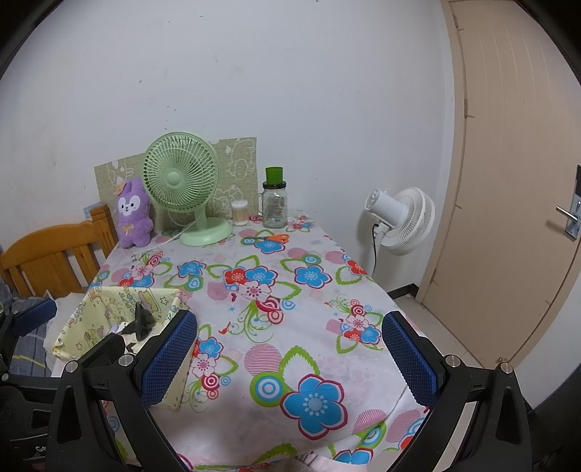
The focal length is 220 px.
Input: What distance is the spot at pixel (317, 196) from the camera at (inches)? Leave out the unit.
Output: 33.4
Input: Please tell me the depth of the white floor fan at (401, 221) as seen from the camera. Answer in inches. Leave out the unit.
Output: 30.5
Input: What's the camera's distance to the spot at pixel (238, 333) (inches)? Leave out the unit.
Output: 13.7
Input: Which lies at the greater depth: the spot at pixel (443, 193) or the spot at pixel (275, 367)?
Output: spot at pixel (443, 193)
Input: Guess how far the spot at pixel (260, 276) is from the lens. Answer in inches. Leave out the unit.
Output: 19.1
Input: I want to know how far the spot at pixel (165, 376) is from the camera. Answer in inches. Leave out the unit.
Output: 2.8
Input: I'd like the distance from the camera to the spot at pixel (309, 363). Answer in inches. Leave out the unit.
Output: 11.7
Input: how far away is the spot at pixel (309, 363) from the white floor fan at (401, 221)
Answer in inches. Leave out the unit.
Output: 26.8
